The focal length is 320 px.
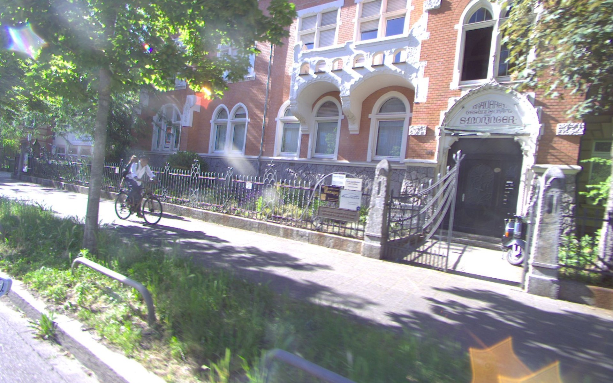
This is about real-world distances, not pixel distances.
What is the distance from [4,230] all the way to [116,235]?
1629 millimetres

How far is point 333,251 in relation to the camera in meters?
6.74

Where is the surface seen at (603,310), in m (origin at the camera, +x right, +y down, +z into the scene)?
(4.23, 1.52, 4.50)

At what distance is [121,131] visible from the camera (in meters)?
22.1

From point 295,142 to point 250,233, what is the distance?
827 centimetres

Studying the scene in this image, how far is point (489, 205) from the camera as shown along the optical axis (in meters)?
9.89

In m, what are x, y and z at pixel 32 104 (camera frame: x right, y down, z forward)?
(-7.68, -2.56, 8.77)

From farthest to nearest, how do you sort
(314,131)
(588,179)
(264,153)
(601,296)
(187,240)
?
1. (264,153)
2. (314,131)
3. (588,179)
4. (187,240)
5. (601,296)

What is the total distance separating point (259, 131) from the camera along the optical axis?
635 inches

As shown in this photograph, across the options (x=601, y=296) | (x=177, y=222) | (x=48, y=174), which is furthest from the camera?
(x=48, y=174)

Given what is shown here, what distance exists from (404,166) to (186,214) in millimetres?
7920

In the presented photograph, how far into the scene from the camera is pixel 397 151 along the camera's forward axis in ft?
41.6

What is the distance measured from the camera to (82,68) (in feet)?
14.5

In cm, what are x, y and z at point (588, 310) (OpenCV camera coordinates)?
(397, 150, 445)

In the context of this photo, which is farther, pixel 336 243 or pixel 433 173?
pixel 433 173

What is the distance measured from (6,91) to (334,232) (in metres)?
8.24

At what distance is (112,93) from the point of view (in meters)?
4.88

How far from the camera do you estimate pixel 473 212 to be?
33.3ft

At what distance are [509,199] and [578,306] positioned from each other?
18.7 feet

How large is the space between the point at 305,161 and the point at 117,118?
12216 millimetres

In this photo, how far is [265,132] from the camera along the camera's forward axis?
1589 cm

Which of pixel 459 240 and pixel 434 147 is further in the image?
pixel 434 147

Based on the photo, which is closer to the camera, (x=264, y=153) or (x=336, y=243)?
(x=336, y=243)
